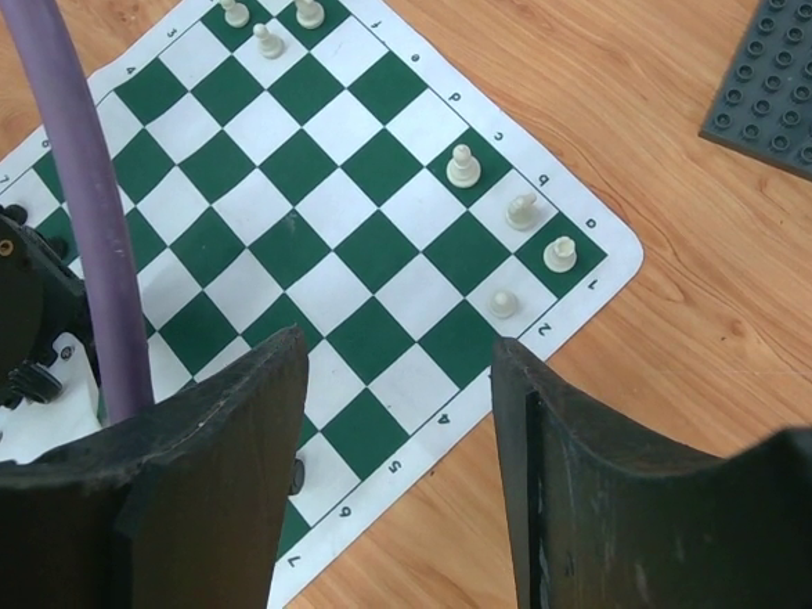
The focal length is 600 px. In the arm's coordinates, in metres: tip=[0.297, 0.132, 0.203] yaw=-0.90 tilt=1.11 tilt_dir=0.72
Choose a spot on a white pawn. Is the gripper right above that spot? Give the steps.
White pawn: pixel (464, 172)
Spot straight below the gripper: (442, 381)
Gap right in the image ≈ 0.014 m
Gap up in the image ≈ 0.118 m
Image right, in the arm's axes = (cos(yaw), sin(yaw)) = (cos(-0.90), sin(-0.90)) = (0.622, -0.783)
Image up, in the arm's axes = (-sin(yaw), cos(yaw)) = (0.783, 0.622)
Move = gap right × image right + gap up × image up = 0.014 × (0.622, -0.783) + 0.118 × (0.783, 0.622) = (0.101, 0.062) m
Target = tip + move = (0.297, 0.132) + (0.101, 0.062) = (0.398, 0.194) m
Distance to move = √(0.101² + 0.062²) = 0.119 m
Lined up (within 0.02 m)? 0.119 ≥ 0.02, so no
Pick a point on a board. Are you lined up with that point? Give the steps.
Board: pixel (306, 227)
Spot straight below the gripper: (442, 381)
Gap right in the image ≈ -0.081 m
Gap up in the image ≈ 0.091 m
Image right, in the arm's axes = (cos(yaw), sin(yaw)) = (cos(-0.90), sin(-0.90)) = (0.622, -0.783)
Image up, in the arm's axes = (-sin(yaw), cos(yaw)) = (0.783, 0.622)
Move = gap right × image right + gap up × image up = -0.081 × (0.622, -0.783) + 0.091 × (0.783, 0.622) = (0.021, 0.120) m
Target = tip + move = (0.297, 0.132) + (0.021, 0.120) = (0.318, 0.252) m
Distance to move = √(0.021² + 0.120²) = 0.122 m
Lined up (within 0.02 m)? 0.122 ≥ 0.02, so no
